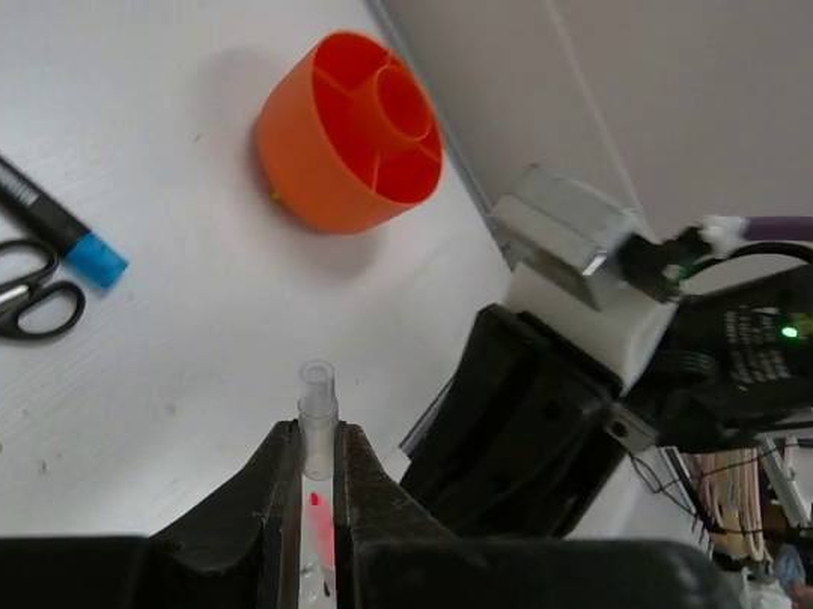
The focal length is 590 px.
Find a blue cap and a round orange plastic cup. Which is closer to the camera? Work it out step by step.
Blue cap: at (92, 256), depth ≈ 38.0 cm
Round orange plastic cup: at (350, 142), depth ≈ 46.5 cm
Comparison: 38.0 < 46.5
Closer: blue cap
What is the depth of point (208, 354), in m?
0.438
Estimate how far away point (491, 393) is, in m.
0.223
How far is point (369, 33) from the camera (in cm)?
64.7
